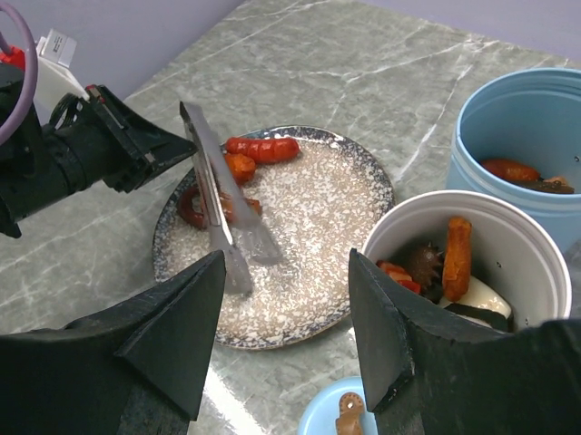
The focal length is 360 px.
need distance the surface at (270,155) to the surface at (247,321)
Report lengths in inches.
7.6 inches
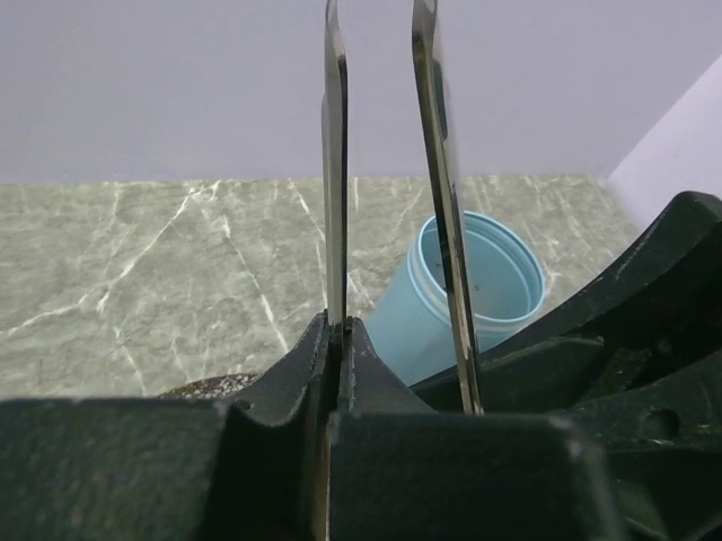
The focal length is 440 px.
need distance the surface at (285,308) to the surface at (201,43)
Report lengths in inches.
10.1 inches
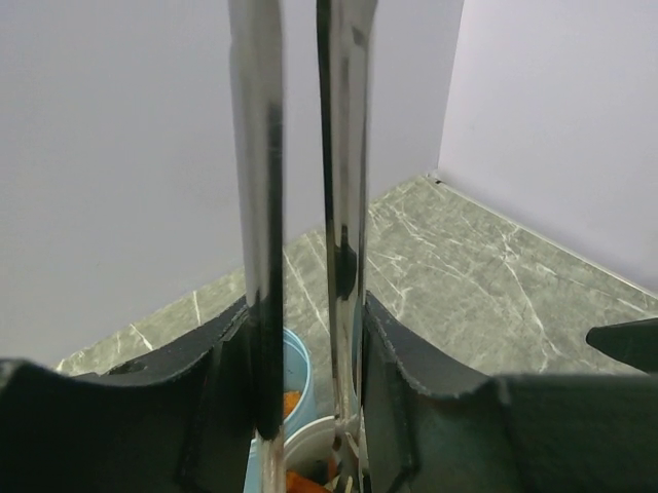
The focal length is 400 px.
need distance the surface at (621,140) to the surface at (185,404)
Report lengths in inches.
25.7 inches
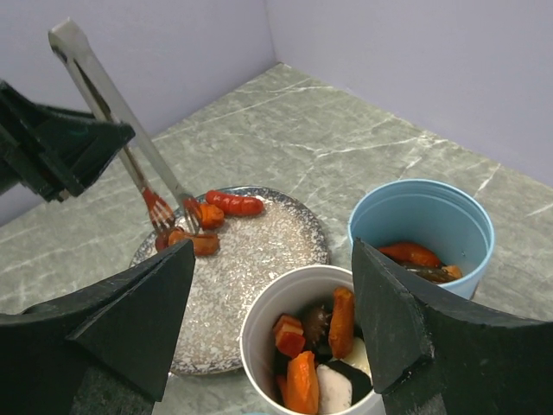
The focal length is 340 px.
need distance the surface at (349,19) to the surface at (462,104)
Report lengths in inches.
9.5 inches
